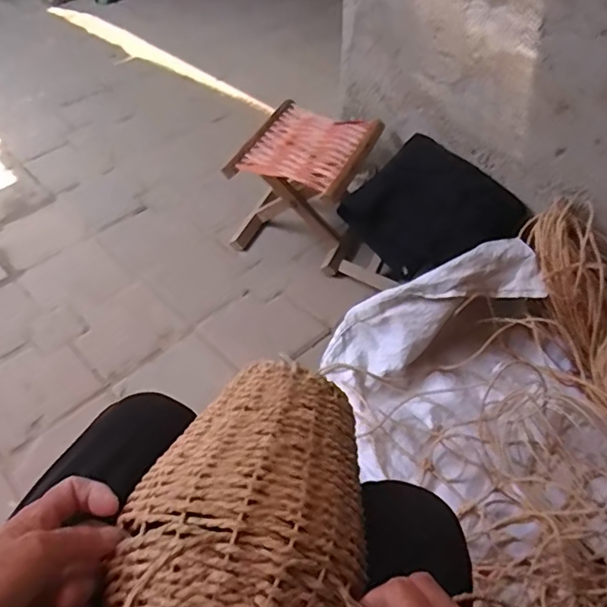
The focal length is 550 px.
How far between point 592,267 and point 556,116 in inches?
11.52

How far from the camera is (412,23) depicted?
1128 millimetres

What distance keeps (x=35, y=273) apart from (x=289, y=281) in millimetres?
596

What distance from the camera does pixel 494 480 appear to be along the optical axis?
0.899 m

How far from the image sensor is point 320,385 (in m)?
0.461

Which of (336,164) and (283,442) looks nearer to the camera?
(283,442)

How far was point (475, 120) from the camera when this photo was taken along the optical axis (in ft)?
3.760

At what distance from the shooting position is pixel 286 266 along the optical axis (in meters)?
1.291

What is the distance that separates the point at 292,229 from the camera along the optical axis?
53.28 inches

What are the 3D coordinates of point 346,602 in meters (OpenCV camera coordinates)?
(0.026, 0.181, 0.341)

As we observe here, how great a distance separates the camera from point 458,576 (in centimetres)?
44.2

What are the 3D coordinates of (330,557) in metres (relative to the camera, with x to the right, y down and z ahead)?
(0.016, 0.157, 0.346)

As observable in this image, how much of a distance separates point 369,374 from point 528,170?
54.1 centimetres

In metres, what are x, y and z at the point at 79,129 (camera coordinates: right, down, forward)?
(-0.701, -0.545, 1.702)

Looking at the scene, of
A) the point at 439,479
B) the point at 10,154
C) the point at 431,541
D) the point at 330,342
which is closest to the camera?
the point at 431,541

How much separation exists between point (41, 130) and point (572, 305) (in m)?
1.576

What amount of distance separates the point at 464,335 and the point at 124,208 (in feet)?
3.002

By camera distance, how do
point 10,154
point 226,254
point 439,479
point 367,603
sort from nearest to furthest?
point 367,603 < point 439,479 < point 226,254 < point 10,154

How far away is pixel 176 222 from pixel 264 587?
118.3 centimetres

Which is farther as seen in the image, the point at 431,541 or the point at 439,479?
the point at 439,479

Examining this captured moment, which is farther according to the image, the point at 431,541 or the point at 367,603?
the point at 431,541

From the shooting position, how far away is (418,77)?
119.6 cm

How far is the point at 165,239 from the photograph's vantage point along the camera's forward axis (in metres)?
1.361
